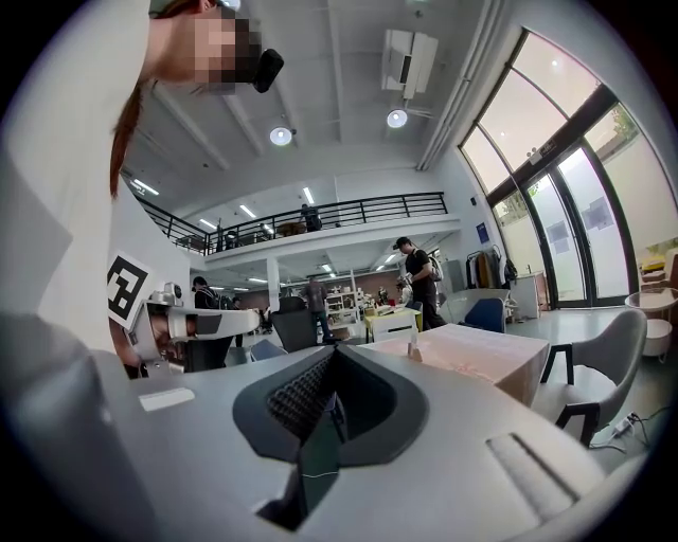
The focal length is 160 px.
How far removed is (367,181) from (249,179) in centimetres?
401.4

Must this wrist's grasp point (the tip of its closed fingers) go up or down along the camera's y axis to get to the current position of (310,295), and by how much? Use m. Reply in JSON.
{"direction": "down", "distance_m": 0.552}

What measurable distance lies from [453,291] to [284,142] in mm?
6080

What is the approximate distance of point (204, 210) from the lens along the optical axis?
485.4cm

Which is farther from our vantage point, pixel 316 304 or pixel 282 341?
pixel 316 304

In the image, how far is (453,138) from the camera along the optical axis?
9.844ft

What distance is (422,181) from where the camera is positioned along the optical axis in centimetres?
450.5

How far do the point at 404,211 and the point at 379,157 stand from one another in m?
2.134

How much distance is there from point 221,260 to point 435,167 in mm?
7323

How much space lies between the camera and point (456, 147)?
317.0 centimetres

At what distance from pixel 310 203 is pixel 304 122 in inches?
137.18

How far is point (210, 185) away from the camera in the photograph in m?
4.713

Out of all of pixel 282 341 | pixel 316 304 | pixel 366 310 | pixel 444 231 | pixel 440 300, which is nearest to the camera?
pixel 282 341

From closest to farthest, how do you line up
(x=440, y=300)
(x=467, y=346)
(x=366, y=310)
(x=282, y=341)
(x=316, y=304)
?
(x=467, y=346), (x=282, y=341), (x=366, y=310), (x=316, y=304), (x=440, y=300)

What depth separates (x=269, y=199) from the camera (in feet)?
20.720

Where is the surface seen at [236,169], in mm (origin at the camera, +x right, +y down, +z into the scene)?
(-3703, -3585, 4706)

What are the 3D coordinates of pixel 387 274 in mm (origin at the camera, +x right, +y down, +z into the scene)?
(2628, 356, 8398)

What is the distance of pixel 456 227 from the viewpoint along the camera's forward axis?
153.15 inches

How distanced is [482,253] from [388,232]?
2.310m

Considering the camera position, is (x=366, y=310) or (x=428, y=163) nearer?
(x=366, y=310)

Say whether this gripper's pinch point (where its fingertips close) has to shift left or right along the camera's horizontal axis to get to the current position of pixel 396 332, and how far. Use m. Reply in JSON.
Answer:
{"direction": "right", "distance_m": 0.479}

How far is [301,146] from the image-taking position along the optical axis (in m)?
4.646

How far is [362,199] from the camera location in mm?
4297

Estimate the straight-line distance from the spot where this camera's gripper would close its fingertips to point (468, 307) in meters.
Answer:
3.626

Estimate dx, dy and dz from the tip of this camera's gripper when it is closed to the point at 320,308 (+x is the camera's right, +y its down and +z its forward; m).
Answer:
(-0.384, 0.826, 3.283)

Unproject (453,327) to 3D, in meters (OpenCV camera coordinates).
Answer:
(0.747, 0.386, 0.869)

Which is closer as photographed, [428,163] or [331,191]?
[428,163]
